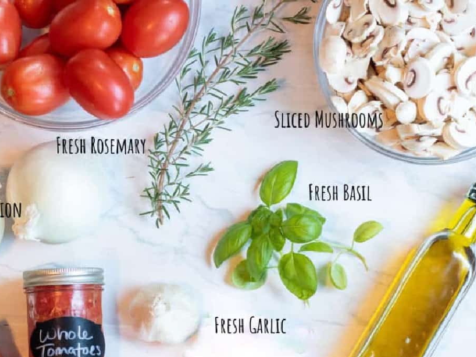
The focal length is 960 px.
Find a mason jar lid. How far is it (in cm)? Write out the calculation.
Pixel: (63, 277)
Opposite edges: (23, 278), (103, 275)
Size in the image = √((103 - 23)² + (278 - 275)²) = 80 px
Actual size ≈ 6.9 cm
Depth = focal length × actual size / size in the image = 960 × 6.9 / 80 = 82.8 cm
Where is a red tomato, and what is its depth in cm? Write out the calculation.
Pixel: (99, 85)
Opposite edges: (73, 57), (126, 113)
Size in the image = √((126 - 73)² + (113 - 57)²) = 77 px
Actual size ≈ 6.4 cm
Depth = focal length × actual size / size in the image = 960 × 6.4 / 77 = 79.8 cm
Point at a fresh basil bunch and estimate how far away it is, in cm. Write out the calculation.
Pixel: (277, 237)
Opposite edges: (225, 231), (363, 256)
Size in the image = √((363 - 225)² + (256 - 231)²) = 140 px
Actual size ≈ 12.6 cm
Depth = focal length × actual size / size in the image = 960 × 12.6 / 140 = 86.4 cm
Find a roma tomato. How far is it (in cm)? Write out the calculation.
Pixel: (35, 85)
Opposite edges: (1, 89), (62, 80)
Size in the image = √((62 - 1)² + (89 - 80)²) = 62 px
Actual size ≈ 5.2 cm
Depth = focal length × actual size / size in the image = 960 × 5.2 / 62 = 80.5 cm
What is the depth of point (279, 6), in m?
0.881
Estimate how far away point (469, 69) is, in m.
0.817
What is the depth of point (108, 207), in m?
0.898
